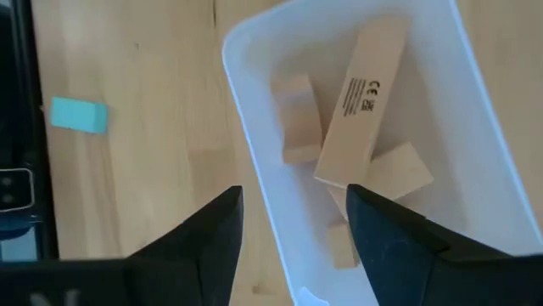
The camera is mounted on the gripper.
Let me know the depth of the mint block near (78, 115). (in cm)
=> 27.6 centimeters
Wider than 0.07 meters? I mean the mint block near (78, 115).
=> no
